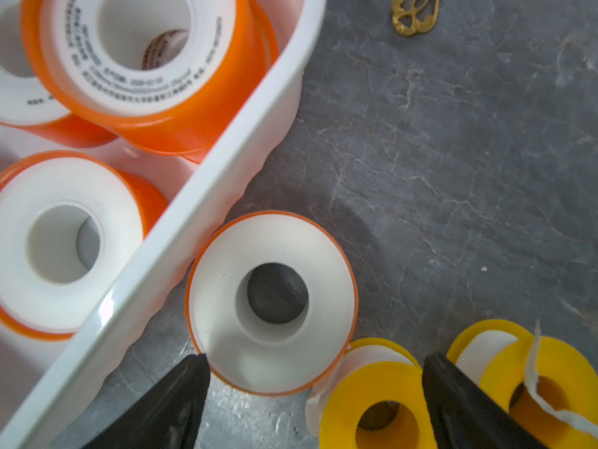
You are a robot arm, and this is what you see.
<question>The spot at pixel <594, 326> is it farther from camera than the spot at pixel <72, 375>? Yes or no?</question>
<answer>Yes.</answer>
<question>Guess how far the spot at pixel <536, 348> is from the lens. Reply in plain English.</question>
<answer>The estimated depth of the spot at pixel <536, 348> from the camera is 4 inches.</answer>
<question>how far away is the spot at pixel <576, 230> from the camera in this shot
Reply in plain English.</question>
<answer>From where the picture was taken, the spot at pixel <576, 230> is about 5 inches away.</answer>
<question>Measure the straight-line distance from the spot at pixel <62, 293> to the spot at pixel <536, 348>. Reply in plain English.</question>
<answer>A string stretched from the spot at pixel <62, 293> to the spot at pixel <536, 348> would measure 8 inches.</answer>
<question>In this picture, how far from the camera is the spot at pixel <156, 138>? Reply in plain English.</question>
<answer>The spot at pixel <156, 138> is at a depth of 4 inches.</answer>
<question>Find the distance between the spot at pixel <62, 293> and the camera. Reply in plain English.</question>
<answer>The distance from the camera to the spot at pixel <62, 293> is 4 inches.</answer>
